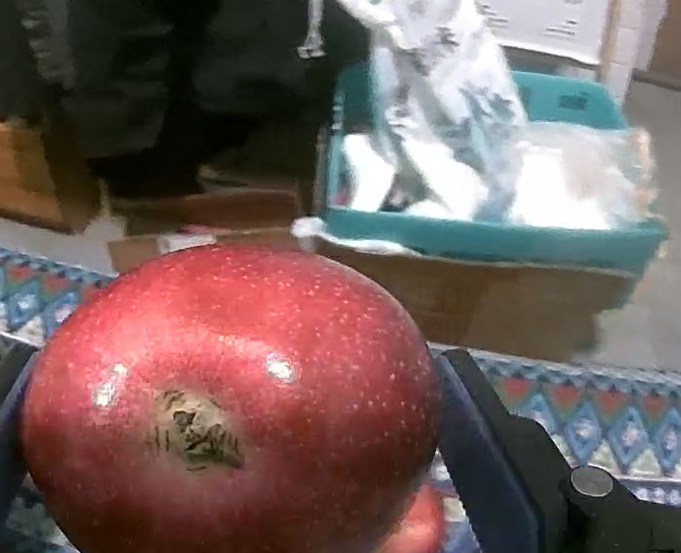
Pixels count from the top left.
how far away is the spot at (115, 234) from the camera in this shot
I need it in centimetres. 98.2 cm
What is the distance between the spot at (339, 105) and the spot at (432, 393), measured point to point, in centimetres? 58.2 cm
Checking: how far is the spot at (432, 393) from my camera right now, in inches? 4.0 in
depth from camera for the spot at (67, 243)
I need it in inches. 37.9 in
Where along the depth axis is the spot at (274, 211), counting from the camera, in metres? 0.831 m
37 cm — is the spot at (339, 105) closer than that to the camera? No
